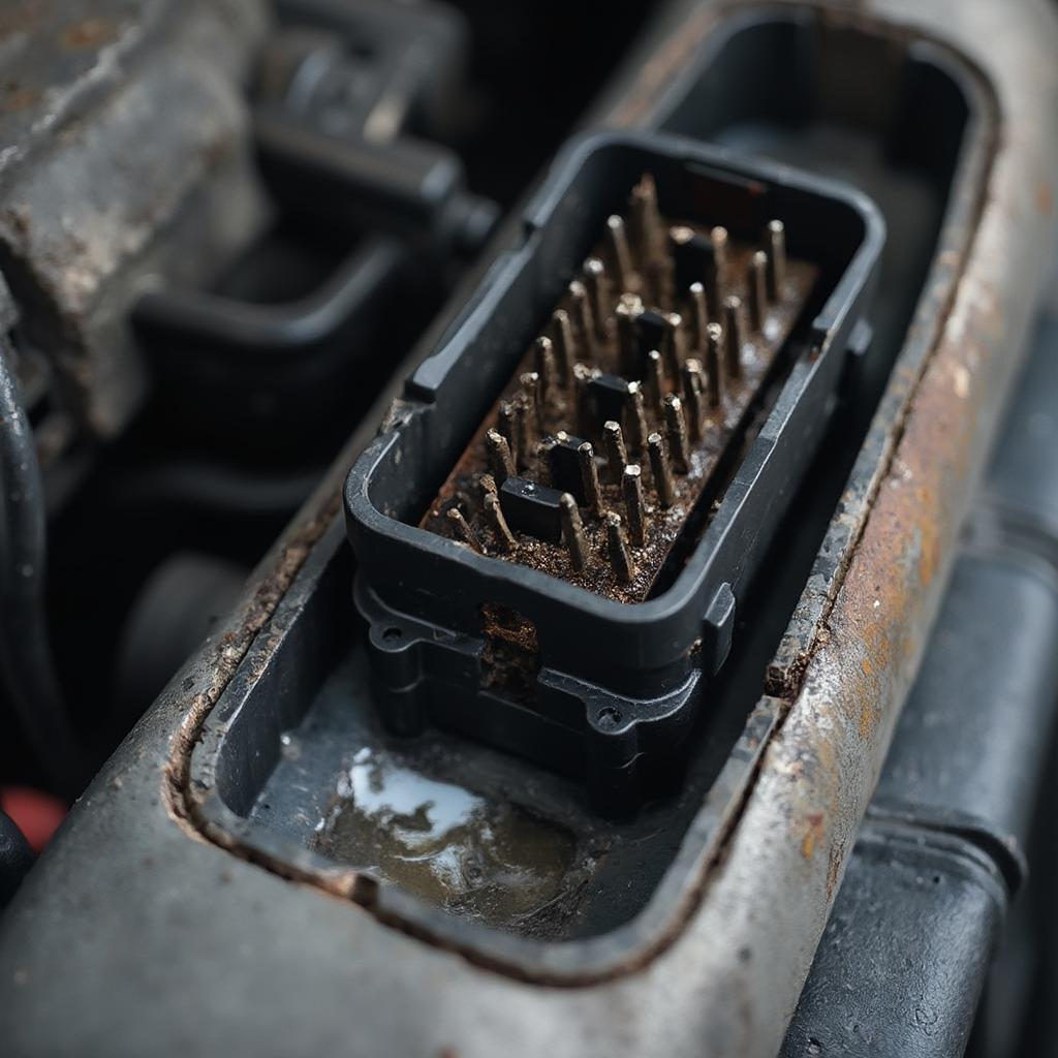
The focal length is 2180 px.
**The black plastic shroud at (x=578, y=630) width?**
Around 3.7 centimeters across.

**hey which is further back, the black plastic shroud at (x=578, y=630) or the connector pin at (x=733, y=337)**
Looks like the connector pin.

